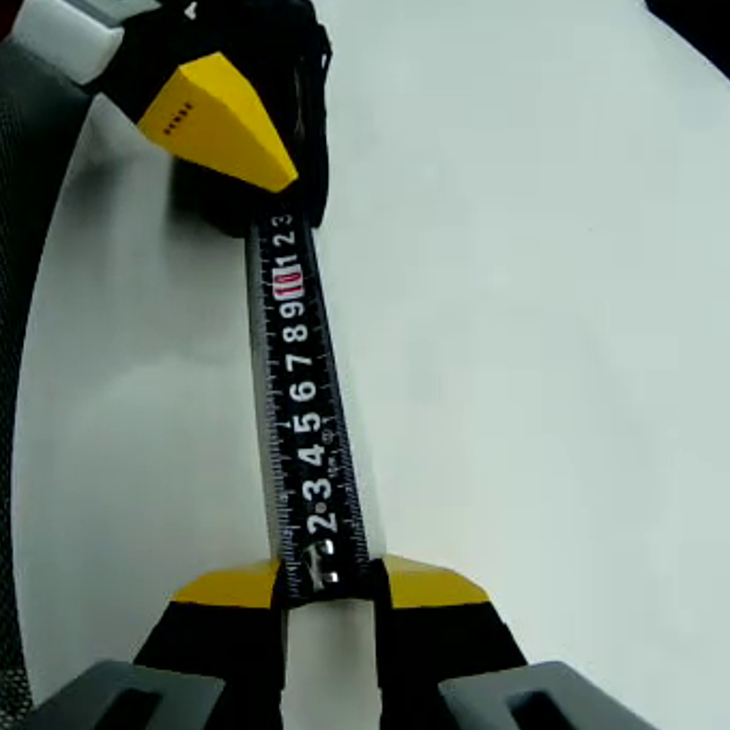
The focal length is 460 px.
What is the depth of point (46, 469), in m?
0.142
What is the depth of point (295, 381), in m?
0.139
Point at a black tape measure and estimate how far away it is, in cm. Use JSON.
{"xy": [312, 490], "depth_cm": 12.5}
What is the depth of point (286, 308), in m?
0.148
